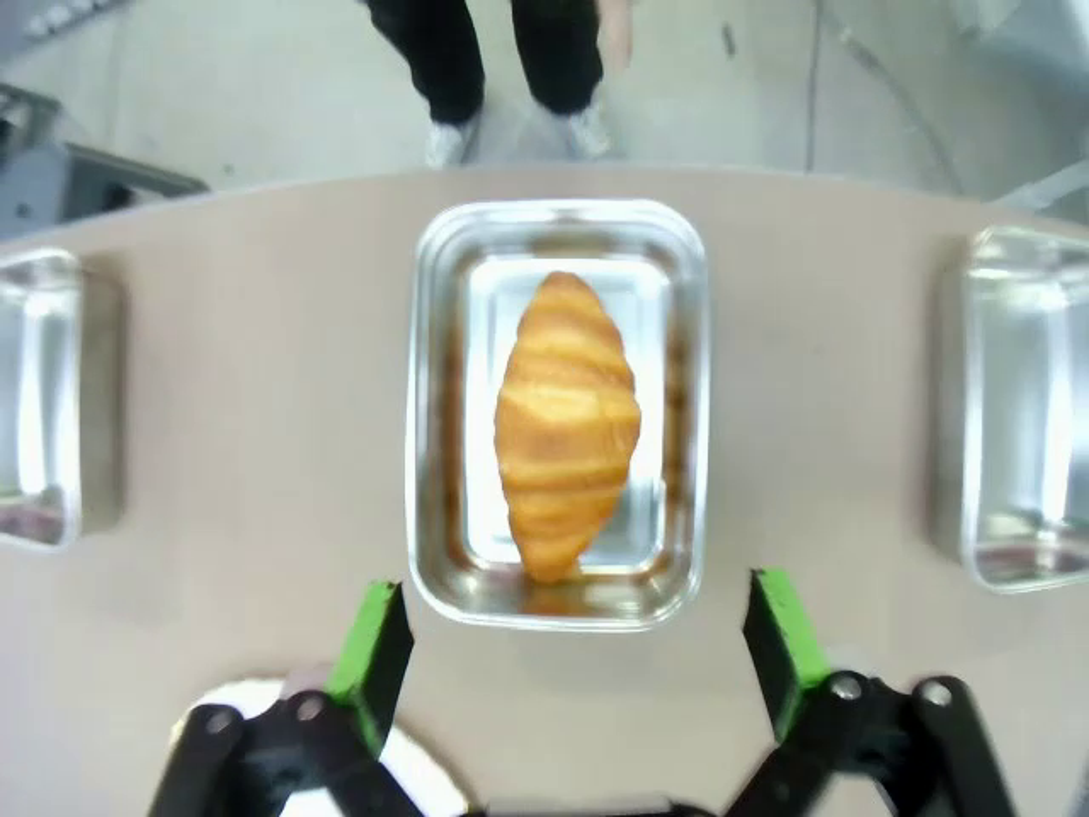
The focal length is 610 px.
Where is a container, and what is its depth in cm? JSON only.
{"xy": [485, 256], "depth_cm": 30.1}
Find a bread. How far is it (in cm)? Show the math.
Location: (569, 409)
Edge pixels: (525, 568), (600, 302)
Size in the image = sqrt((600 - 525)^2 + (568 - 302)^2) = 276 px
Real size: about 13.0 cm
Distance = focal length * real size / size in the image = 610 * 13.0 / 276 = 28.7 cm
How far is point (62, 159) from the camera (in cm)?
81.7
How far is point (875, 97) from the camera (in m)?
1.125
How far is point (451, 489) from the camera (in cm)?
30.4
